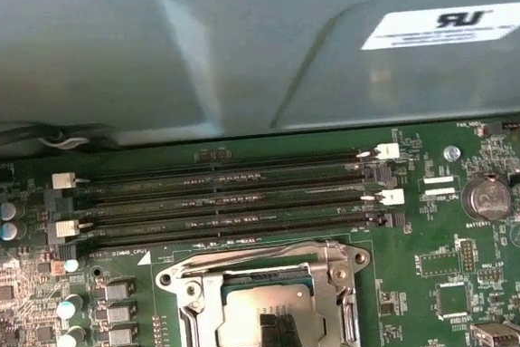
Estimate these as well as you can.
### How wide does the coin cell battery seen at x=487, y=197 measure? I need it in cm. Round it.
2

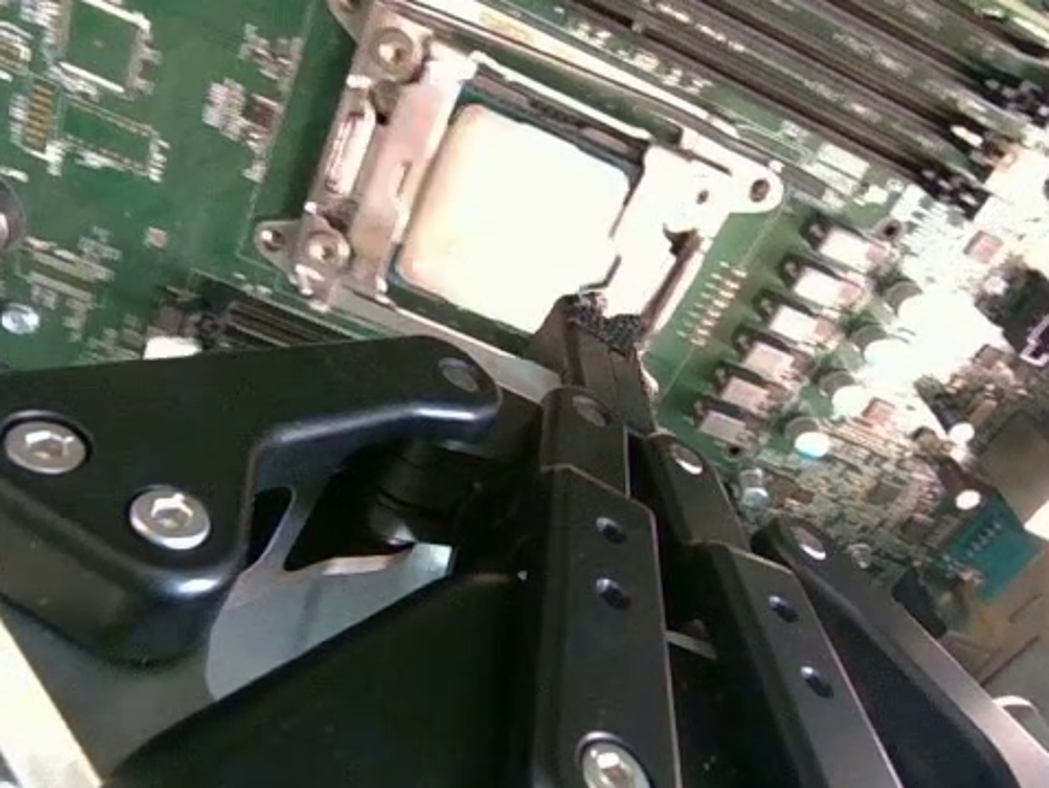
### How wide does the cpu seen at x=508, y=216 measure? I need it in cm. Round it.
4

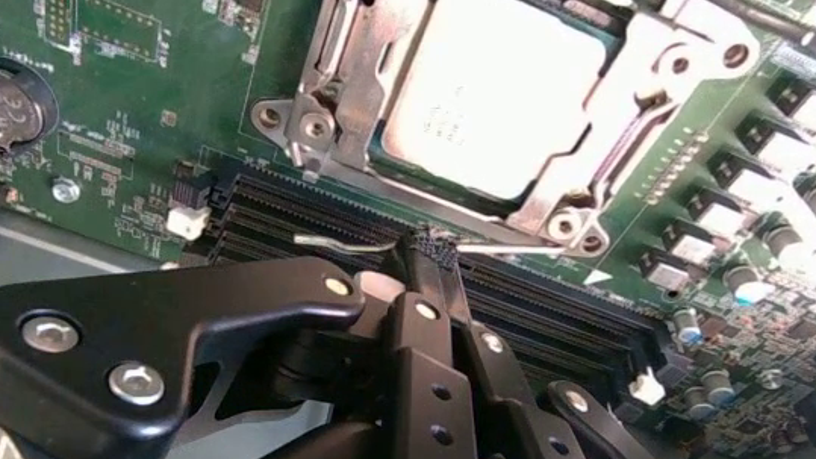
### How wide does the covered cpu seen at x=504, y=88 measure? I need it in cm. Round it.
4

